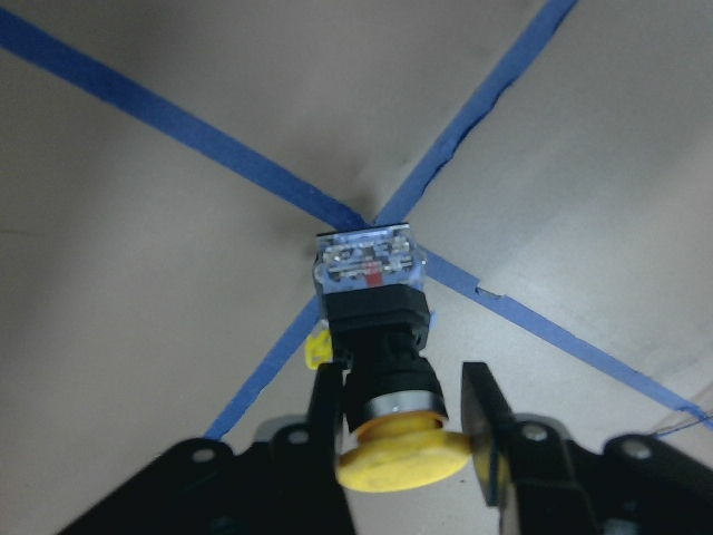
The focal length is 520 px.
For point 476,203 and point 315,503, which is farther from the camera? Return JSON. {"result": "point 476,203"}
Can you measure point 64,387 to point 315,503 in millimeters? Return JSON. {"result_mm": 174}
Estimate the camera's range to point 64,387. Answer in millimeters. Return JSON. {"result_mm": 212}
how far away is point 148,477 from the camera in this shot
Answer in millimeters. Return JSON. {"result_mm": 98}
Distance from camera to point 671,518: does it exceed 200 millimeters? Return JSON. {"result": false}
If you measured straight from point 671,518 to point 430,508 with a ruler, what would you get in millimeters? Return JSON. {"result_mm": 254}
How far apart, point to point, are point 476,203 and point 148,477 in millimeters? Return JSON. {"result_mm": 148}
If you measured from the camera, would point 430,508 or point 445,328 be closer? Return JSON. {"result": "point 445,328"}
